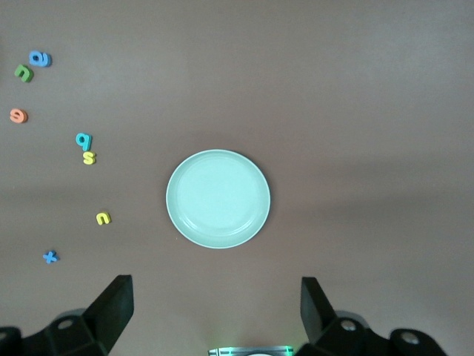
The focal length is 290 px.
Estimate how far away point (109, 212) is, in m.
0.59
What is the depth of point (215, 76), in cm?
51.6
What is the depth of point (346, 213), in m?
0.57
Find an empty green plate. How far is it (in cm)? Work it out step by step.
Position in the image: (218, 198)
Edge pixels: (166, 199), (270, 199)
Span in pixels = 270 - 166 = 104 px
Physical span: about 20.1 cm
Distance = focal length * physical span / span in pixels = 290 * 20.1 / 104 = 56.0 cm
